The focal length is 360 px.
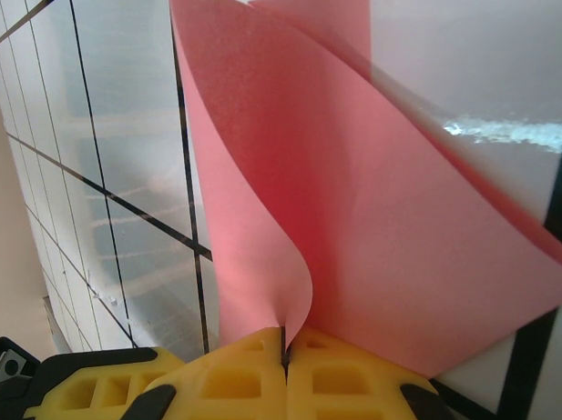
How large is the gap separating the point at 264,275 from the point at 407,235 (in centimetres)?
3.8

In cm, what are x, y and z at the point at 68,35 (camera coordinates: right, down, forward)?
(-10.8, -8.9, 18.2)

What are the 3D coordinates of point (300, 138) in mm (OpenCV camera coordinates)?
(4, -14, 70)

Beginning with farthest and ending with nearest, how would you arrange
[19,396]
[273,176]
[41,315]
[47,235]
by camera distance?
1. [41,315]
2. [47,235]
3. [19,396]
4. [273,176]

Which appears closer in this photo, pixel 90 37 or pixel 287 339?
pixel 287 339

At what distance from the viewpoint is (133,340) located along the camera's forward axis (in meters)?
0.228

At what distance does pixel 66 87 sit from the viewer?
0.208 meters

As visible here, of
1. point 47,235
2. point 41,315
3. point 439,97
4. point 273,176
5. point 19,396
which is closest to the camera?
point 439,97

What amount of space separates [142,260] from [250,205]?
11.8 cm

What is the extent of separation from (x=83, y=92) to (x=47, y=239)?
31.1 centimetres

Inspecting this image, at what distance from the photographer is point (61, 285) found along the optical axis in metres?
0.431

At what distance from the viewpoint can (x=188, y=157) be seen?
0.117 m

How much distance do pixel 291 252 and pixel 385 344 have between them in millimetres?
27

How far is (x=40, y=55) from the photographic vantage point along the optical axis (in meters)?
0.237

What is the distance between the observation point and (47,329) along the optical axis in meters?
0.681

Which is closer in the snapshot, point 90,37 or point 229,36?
point 229,36

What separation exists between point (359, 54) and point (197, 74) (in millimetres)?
33

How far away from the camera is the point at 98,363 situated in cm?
12.5

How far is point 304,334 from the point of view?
8.3cm

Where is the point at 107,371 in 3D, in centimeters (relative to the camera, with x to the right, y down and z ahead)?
(-6.0, 5.6, 12.2)

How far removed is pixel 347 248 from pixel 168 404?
41 mm

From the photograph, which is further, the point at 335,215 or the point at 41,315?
the point at 41,315

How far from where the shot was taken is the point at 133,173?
0.158 metres
